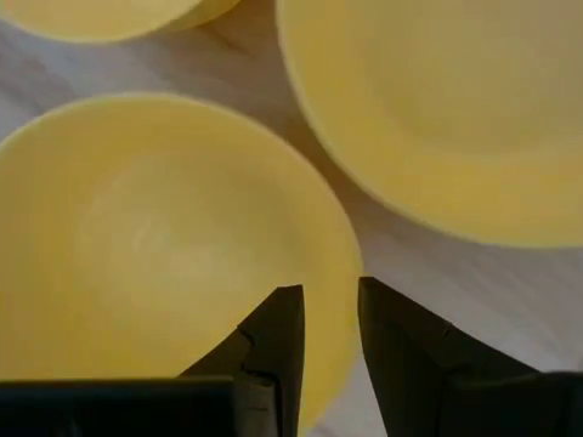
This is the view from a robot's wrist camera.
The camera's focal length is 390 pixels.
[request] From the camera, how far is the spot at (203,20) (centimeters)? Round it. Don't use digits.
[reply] twelve centimetres
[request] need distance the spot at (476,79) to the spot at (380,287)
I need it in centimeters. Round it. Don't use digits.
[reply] seven centimetres
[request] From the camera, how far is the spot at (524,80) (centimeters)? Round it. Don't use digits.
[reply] twelve centimetres
